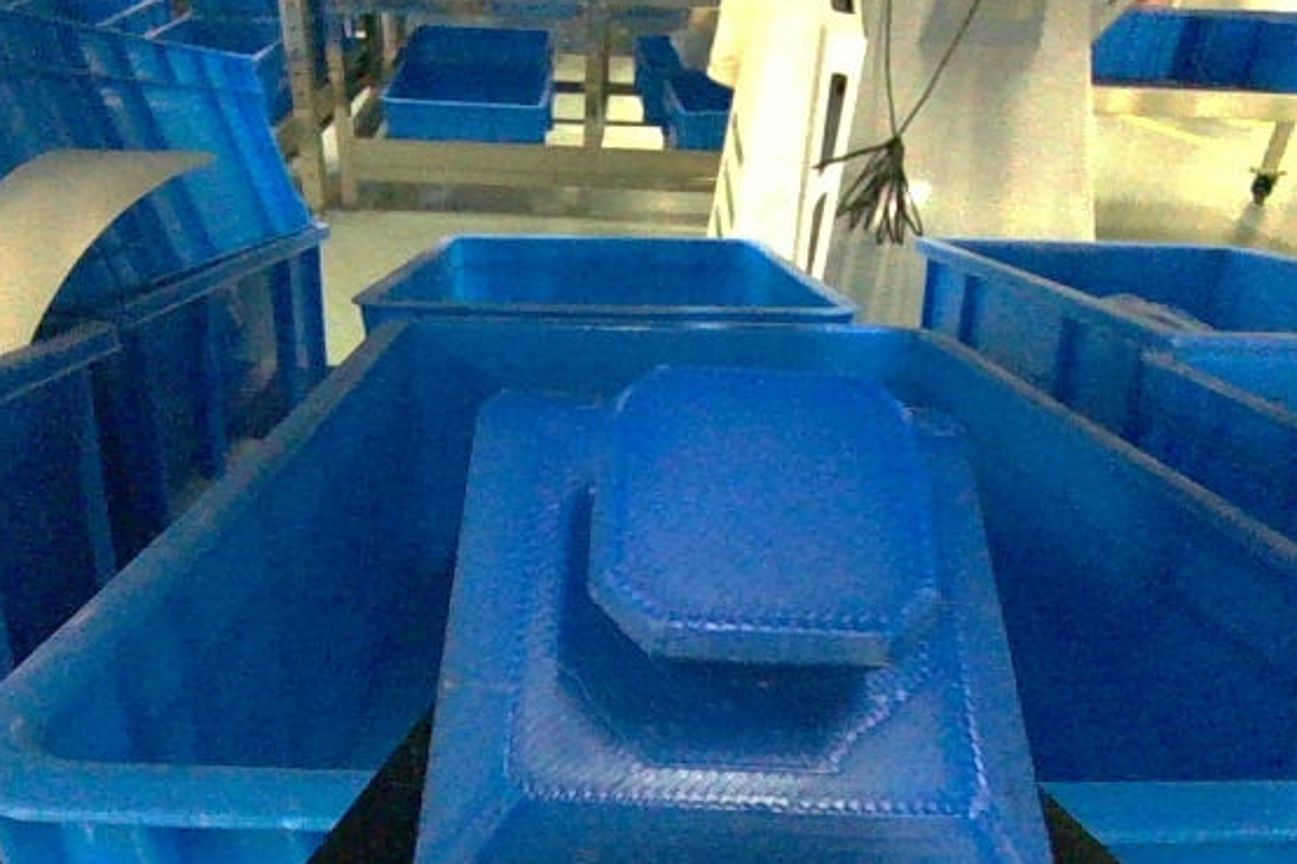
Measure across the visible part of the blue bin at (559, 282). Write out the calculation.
Actual span ≈ 33.0 cm
Edge pixels: (375, 285), (810, 278)
Span in pixels = √((810 − 375)² + (285 − 278)²) = 435 px
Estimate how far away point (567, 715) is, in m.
0.063
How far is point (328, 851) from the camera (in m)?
0.069
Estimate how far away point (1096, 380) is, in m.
0.625
